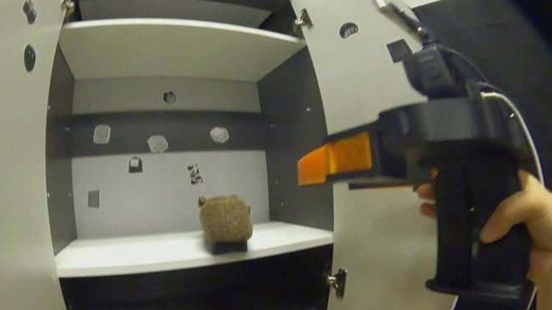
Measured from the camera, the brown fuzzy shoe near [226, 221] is 39 cm away.
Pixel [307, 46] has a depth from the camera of 58 cm.
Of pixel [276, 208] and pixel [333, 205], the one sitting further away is pixel [276, 208].
